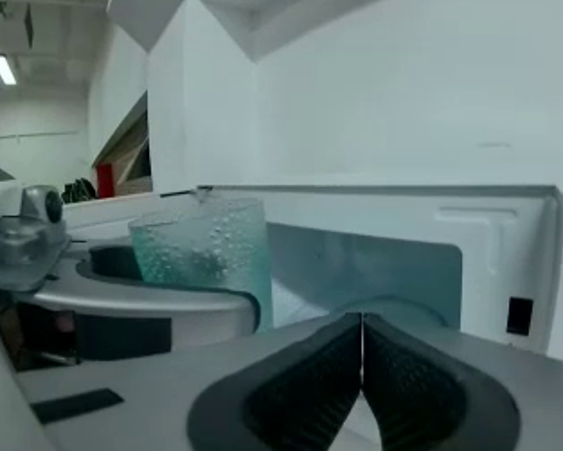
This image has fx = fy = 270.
Find the depth of the surface at (x=205, y=308). Roughly is fine. Answer: 12 cm
I want to know how far the surface at (x=196, y=335) is from the camera. Roughly is fine. Answer: 12 cm
So how far away from us is the surface at (x=517, y=324) in this picture? Roughly is fine. Answer: 10 cm
Need the farther of the surface at (x=371, y=159) and the surface at (x=531, y=70) from the camera. Answer: The surface at (x=371, y=159)
Is the surface at (x=213, y=67) set back farther from the camera than the surface at (x=554, y=150)? Reply YES or NO. Answer: YES
What distance separates the surface at (x=554, y=150) from the surface at (x=517, y=324)? Roughly is fine. Answer: 30 cm
